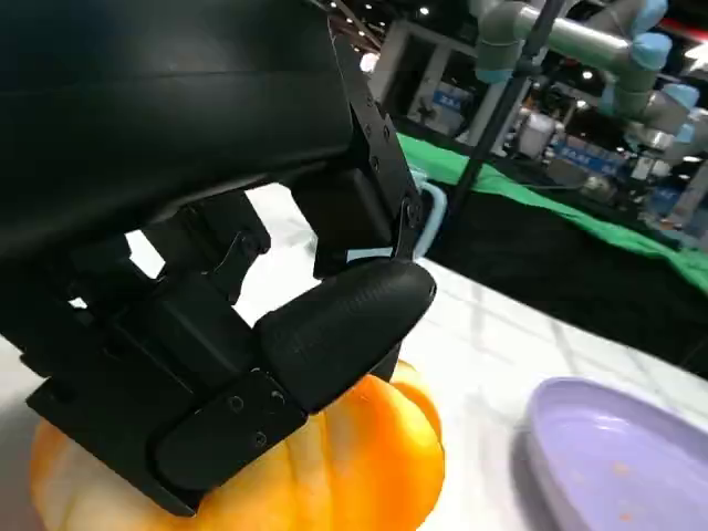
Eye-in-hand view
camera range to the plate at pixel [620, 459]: 23 centimetres
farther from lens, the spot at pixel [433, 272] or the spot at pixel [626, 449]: The spot at pixel [433, 272]
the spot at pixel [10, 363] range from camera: 14 centimetres
